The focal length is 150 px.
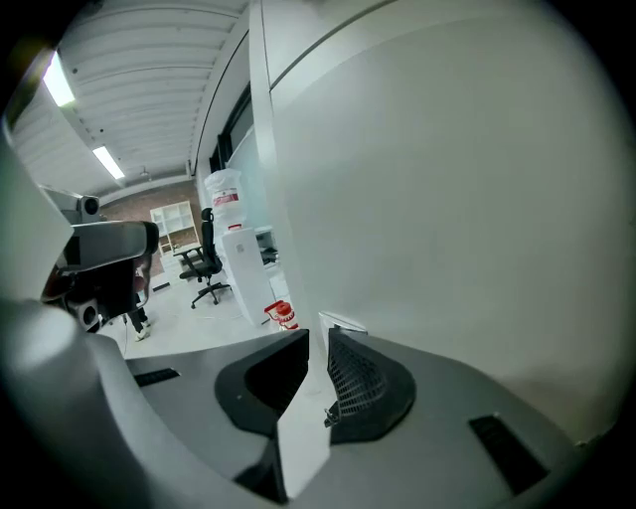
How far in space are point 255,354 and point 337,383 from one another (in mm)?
64

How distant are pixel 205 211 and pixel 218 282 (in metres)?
1.183

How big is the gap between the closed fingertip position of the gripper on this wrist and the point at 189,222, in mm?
4397

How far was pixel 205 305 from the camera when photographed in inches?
66.10

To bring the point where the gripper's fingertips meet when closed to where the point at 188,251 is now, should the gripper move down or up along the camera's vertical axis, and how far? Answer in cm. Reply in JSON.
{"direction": "up", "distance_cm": 10.3}

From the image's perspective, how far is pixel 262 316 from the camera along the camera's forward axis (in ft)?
4.016

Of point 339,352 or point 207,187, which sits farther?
point 207,187

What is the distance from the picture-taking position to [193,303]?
1.652 m

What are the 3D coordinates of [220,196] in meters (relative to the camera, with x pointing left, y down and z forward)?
(0.746, -0.441, 0.962)

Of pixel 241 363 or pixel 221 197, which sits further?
pixel 221 197

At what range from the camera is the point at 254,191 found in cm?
168.8

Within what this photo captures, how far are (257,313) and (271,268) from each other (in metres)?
0.496

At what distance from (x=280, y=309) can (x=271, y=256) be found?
1.416 metres

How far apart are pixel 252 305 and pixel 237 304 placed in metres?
0.626

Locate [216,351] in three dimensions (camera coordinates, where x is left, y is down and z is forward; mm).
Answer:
(51, 48, 58)

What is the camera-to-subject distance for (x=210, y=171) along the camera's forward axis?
8.376 ft

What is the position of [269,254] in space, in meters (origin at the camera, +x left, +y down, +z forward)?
(0.708, 0.000, 2.072)

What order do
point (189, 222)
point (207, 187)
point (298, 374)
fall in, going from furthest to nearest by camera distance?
point (189, 222), point (207, 187), point (298, 374)

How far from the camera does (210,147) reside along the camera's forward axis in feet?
6.940

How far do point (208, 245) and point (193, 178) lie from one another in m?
2.751

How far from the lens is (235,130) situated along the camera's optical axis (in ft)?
5.633

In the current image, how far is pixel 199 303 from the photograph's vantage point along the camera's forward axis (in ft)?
5.724

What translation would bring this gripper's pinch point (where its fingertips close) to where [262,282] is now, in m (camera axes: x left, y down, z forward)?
(0.479, 0.186, 1.122)

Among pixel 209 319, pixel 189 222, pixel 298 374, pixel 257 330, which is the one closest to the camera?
pixel 298 374

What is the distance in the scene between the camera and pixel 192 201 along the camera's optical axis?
2961mm

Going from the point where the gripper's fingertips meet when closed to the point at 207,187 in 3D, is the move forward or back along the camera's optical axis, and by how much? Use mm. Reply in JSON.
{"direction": "forward", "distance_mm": 847}
